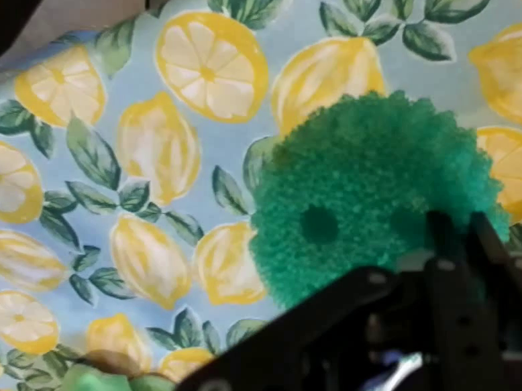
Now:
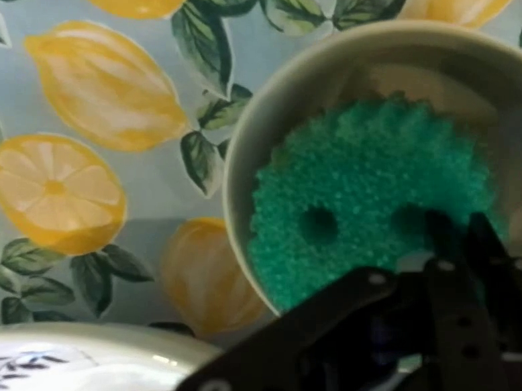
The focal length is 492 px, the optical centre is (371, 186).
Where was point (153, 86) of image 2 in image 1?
out of view
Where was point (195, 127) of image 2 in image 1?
out of view
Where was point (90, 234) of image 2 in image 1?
[514, 208]
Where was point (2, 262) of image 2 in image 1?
hidden
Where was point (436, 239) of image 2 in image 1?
on the gripper
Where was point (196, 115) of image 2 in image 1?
out of view
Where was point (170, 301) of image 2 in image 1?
out of view
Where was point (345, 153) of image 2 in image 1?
moved
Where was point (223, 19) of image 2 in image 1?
out of view
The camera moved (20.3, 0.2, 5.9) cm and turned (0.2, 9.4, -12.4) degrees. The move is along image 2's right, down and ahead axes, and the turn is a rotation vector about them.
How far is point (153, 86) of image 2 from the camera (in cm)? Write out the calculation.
In image 1: out of view, so can't triangulate
Depth ≈ 25.2 cm
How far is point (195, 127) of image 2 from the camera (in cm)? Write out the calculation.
In image 1: out of view, so can't triangulate
Depth ≈ 25.7 cm
